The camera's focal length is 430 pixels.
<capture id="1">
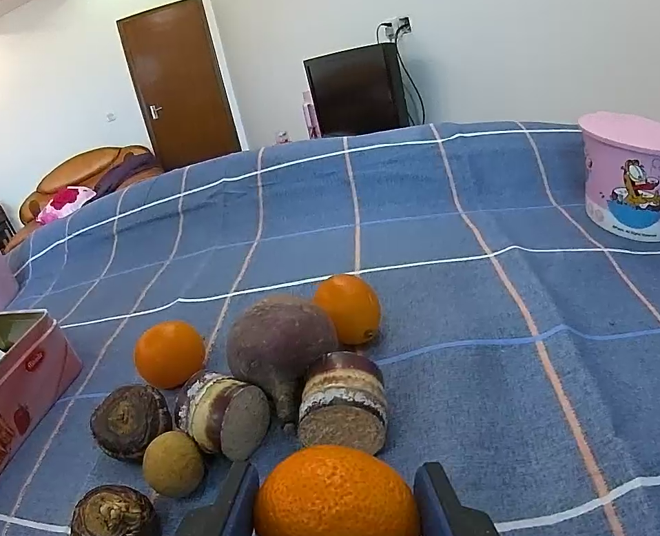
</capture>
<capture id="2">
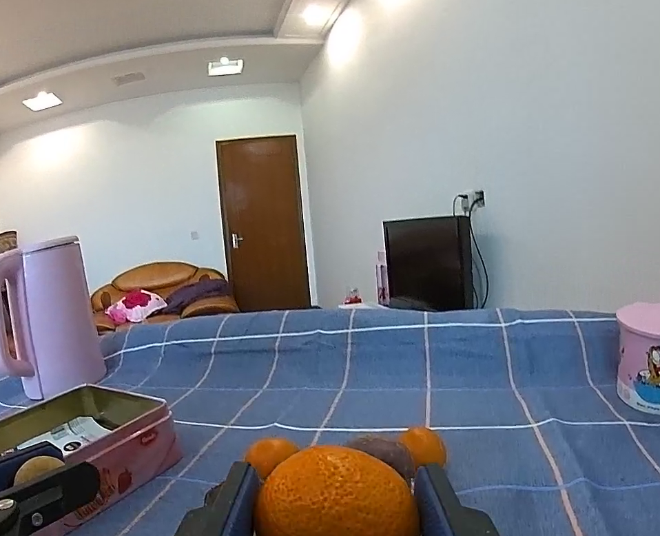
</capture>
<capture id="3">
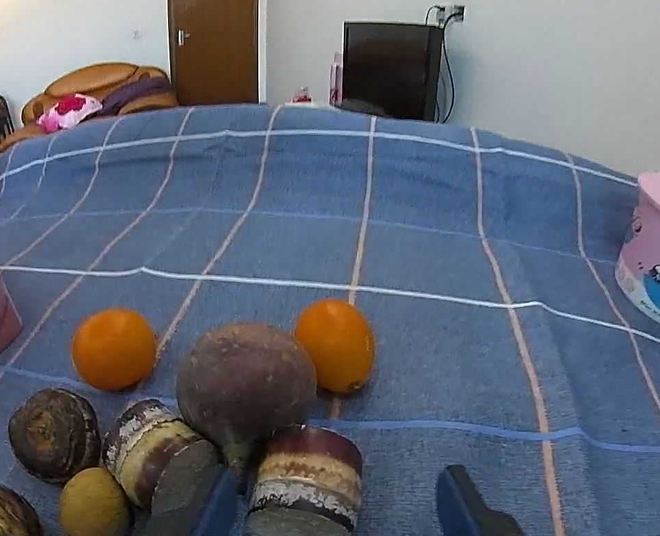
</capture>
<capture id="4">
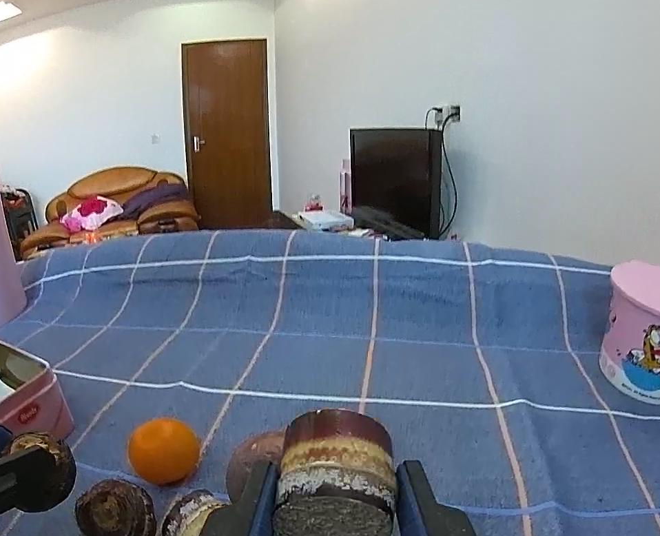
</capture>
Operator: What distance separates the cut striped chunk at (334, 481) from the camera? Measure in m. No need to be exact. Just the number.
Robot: 0.09
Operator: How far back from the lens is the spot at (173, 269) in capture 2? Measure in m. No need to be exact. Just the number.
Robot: 3.94
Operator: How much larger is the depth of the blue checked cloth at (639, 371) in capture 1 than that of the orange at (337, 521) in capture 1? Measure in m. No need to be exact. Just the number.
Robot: 0.07
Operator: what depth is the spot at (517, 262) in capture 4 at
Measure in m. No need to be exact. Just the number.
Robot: 0.38
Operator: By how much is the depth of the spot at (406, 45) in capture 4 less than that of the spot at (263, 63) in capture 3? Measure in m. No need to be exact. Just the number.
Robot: 2.17
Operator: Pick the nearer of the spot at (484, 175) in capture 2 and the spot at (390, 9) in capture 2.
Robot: spot at (484, 175) in capture 2
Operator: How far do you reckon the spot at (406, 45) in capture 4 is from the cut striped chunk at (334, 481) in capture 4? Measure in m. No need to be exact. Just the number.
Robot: 2.13
